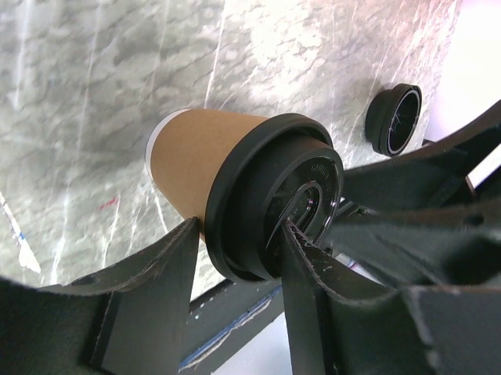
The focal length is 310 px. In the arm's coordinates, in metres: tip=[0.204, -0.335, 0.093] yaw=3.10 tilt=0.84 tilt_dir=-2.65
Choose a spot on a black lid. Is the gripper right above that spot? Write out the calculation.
Black lid: pixel (394, 111)
Going straight down, the gripper lands at: (237, 225)
Error right in the picture ≈ 0.282 m
Error up in the picture ≈ 0.002 m
Picture right, in the arm's axes = (cos(yaw), sin(yaw)) = (cos(3.10), sin(3.10)) = (-0.999, 0.042)
Picture up, in the arm's axes = (-sin(yaw), cos(yaw)) = (-0.042, -0.999)
Move = error right * picture right + error up * picture up = 0.282 * (-0.999, 0.042) + 0.002 * (-0.042, -0.999) = (-0.282, 0.010) m
Target = tip + move = (0.204, -0.335) + (-0.282, 0.010) = (-0.078, -0.325) m
Distance to move = sqrt((-0.282)^2 + 0.010^2) = 0.282 m
Lined up (within 0.02 m)? 0.282 >= 0.02, so no
